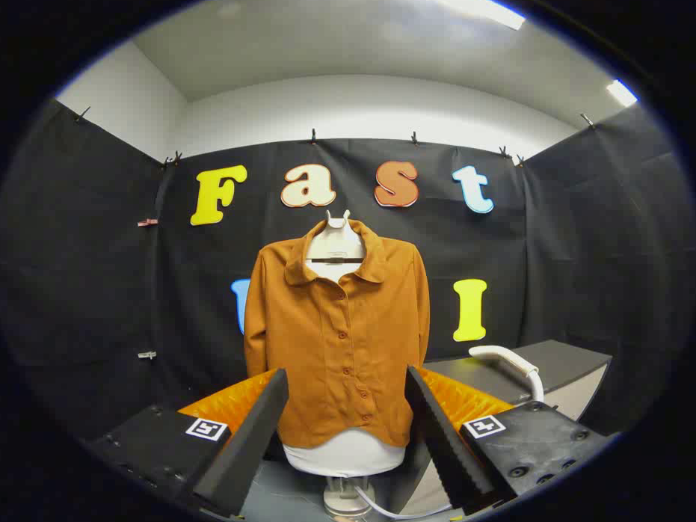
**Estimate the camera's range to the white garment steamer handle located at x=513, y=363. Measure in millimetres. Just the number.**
424

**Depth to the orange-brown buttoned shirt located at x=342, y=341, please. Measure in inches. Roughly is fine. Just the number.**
20

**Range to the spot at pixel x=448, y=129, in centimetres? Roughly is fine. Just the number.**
114

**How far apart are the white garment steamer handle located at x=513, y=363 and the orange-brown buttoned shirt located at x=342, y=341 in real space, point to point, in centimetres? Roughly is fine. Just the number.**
41

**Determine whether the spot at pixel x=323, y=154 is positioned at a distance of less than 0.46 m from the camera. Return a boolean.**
false

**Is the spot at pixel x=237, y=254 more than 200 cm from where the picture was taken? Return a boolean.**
false

